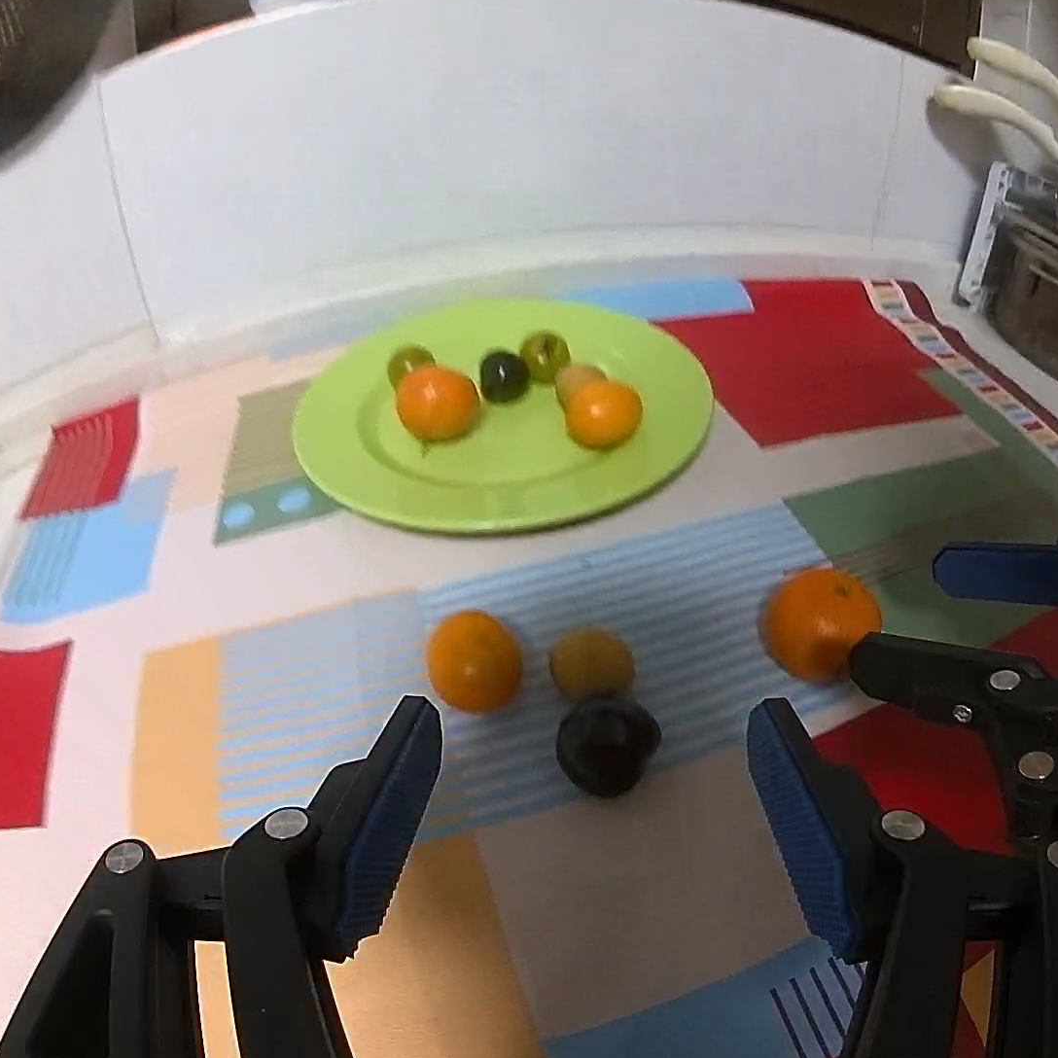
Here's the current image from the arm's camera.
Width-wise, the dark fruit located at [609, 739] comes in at 2.8cm.
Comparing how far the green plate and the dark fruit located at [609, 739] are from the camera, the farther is the green plate.
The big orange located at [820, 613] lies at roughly 18.5cm from the camera.
